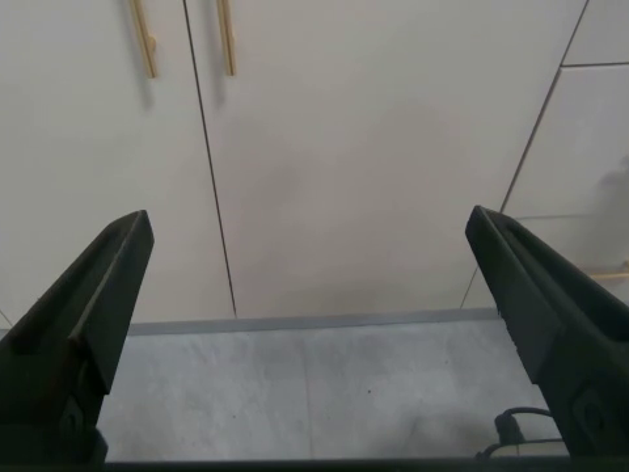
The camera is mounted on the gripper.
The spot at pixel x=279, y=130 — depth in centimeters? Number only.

50.0

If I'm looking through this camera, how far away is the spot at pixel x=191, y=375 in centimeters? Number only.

76.8

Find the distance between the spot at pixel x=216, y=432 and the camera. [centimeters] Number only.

69.5

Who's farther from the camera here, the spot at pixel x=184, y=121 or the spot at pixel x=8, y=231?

spot at pixel x=8, y=231

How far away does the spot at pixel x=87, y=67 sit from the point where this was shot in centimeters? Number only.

42.2

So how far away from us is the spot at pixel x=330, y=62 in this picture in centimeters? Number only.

45.3

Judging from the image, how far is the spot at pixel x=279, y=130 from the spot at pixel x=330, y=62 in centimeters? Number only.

9.6

